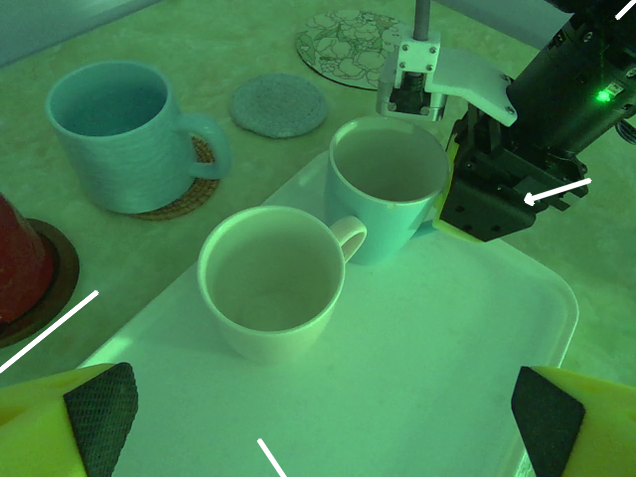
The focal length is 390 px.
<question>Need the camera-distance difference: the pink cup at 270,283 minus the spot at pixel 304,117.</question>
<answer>Around -0.130 meters.</answer>
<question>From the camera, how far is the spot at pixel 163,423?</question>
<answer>Around 0.259 meters.</answer>
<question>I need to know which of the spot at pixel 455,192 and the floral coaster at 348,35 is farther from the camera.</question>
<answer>The floral coaster at 348,35.</answer>
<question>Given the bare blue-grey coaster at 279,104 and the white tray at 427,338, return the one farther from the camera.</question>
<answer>The bare blue-grey coaster.</answer>
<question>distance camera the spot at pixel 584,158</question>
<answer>Around 0.442 meters.</answer>
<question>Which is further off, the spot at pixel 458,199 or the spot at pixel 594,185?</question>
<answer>The spot at pixel 594,185.</answer>
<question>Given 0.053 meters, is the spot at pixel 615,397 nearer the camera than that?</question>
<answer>No.</answer>
